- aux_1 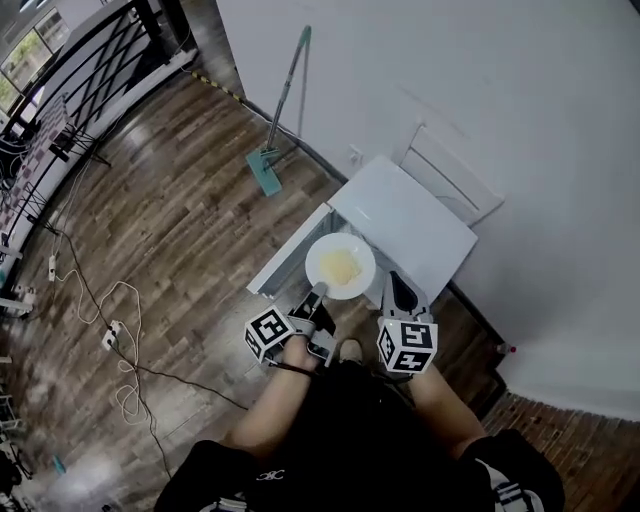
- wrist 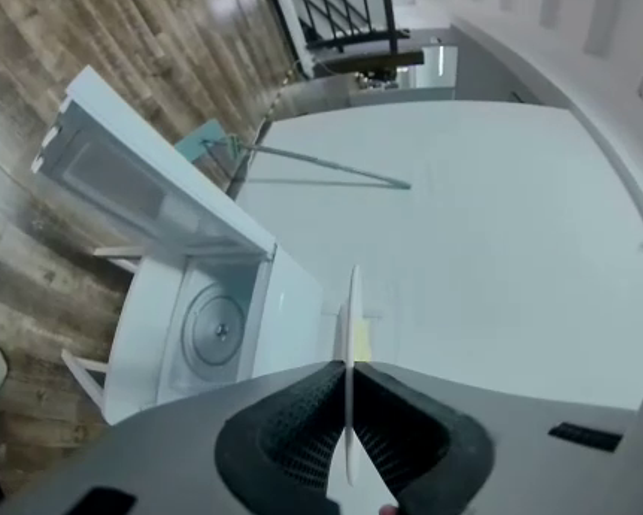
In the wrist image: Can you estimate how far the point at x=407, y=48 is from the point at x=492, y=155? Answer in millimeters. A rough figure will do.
1718 mm

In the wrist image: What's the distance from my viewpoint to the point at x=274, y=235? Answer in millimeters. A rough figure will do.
885 mm

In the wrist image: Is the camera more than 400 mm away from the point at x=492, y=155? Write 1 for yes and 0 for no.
1

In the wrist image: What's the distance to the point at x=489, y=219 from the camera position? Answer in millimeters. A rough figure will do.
654 mm

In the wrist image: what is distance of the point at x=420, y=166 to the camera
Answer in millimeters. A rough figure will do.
840 mm

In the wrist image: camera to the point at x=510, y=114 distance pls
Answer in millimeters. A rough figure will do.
843 mm

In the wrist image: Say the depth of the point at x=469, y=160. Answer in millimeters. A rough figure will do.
784 mm

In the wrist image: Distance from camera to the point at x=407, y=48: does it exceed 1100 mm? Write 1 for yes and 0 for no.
1

